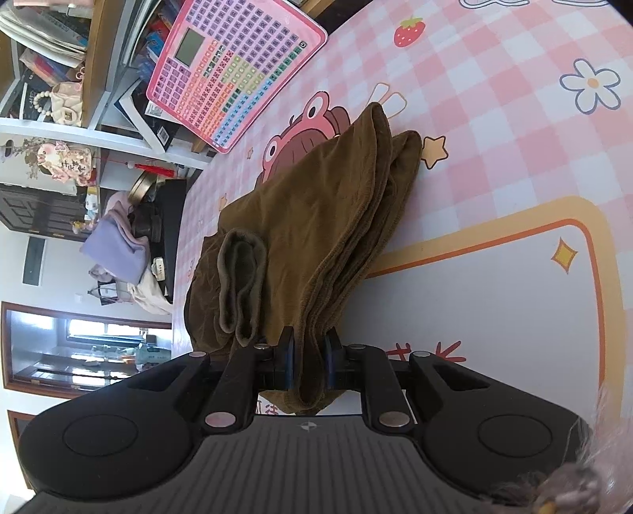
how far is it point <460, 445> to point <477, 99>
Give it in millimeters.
Roughly 195 mm.

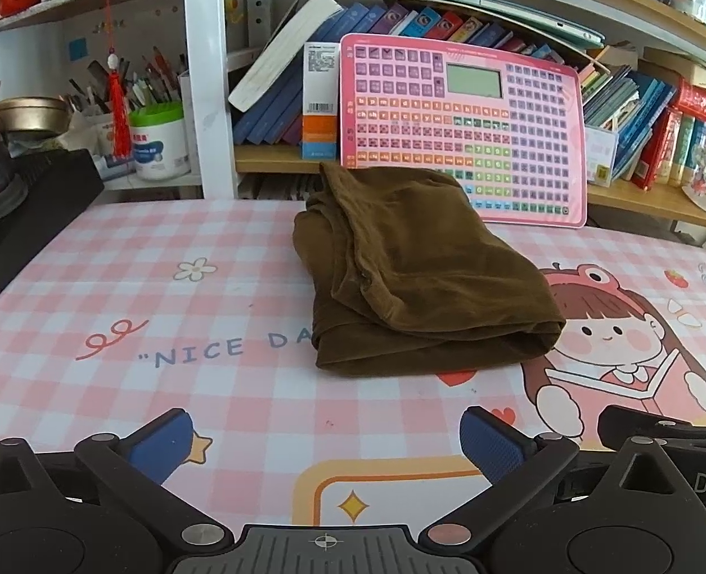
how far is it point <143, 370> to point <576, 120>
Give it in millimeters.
Roughly 542 mm.

